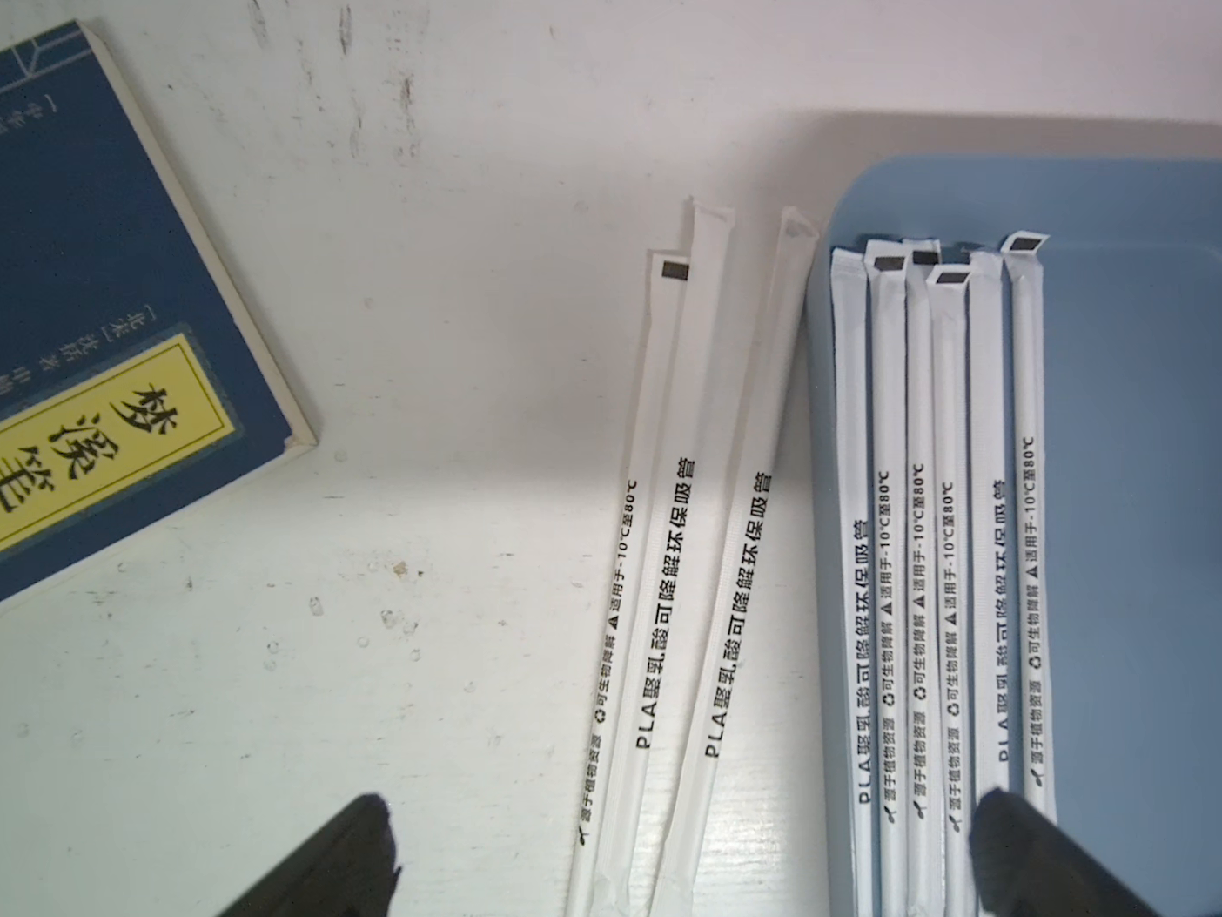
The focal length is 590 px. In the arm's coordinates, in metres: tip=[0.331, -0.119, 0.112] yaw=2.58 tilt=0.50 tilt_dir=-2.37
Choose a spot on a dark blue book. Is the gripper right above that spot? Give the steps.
Dark blue book: pixel (77, 381)
Spot straight below the gripper: (660, 658)
Gap right in the picture ≈ -0.167 m
Gap up in the picture ≈ 0.082 m
Picture right, in the arm's axes = (cos(yaw), sin(yaw)) = (cos(2.58), sin(2.58)) = (-0.846, 0.533)
Picture up, in the arm's axes = (-sin(yaw), cos(yaw)) = (-0.533, -0.846)
Move = gap right * picture right + gap up * picture up = -0.167 * (-0.846, 0.533) + 0.082 * (-0.533, -0.846) = (0.098, -0.158) m
Goal = tip + move = (0.331, -0.119) + (0.098, -0.158) = (0.429, -0.277) m
Distance to move = sqrt(0.098^2 + (-0.158)^2) = 0.186 m
Lined up (within 0.02 m)? 0.186 >= 0.02, so no
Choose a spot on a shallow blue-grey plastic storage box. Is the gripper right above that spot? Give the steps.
Shallow blue-grey plastic storage box: pixel (1221, 273)
Spot straight below the gripper: (660, 658)
Gap right in the picture ≈ 0.209 m
Gap up in the picture ≈ 0.129 m
Picture right, in the arm's axes = (cos(yaw), sin(yaw)) = (cos(2.58), sin(2.58)) = (-0.846, 0.533)
Picture up, in the arm's axes = (-sin(yaw), cos(yaw)) = (-0.533, -0.846)
Move = gap right * picture right + gap up * picture up = 0.209 * (-0.846, 0.533) + 0.129 * (-0.533, -0.846) = (-0.246, 0.002) m
Goal = tip + move = (0.331, -0.119) + (-0.246, 0.002) = (0.085, -0.117) m
Distance to move = sqrt((-0.246)^2 + 0.002^2) = 0.246 m
Lined up (within 0.02 m)? 0.246 >= 0.02, so no
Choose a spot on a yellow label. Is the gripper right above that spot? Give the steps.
Yellow label: pixel (130, 421)
Spot straight below the gripper: (660, 658)
Gap right in the picture ≈ -0.153 m
Gap up in the picture ≈ 0.071 m
Picture right, in the arm's axes = (cos(yaw), sin(yaw)) = (cos(2.58), sin(2.58)) = (-0.846, 0.533)
Picture up, in the arm's axes = (-sin(yaw), cos(yaw)) = (-0.533, -0.846)
Move = gap right * picture right + gap up * picture up = -0.153 * (-0.846, 0.533) + 0.071 * (-0.533, -0.846) = (0.092, -0.142) m
Goal = tip + move = (0.331, -0.119) + (0.092, -0.142) = (0.423, -0.261) m
Distance to move = sqrt(0.092^2 + (-0.142)^2) = 0.169 m
Lined up (within 0.02 m)? 0.169 >= 0.02, so no
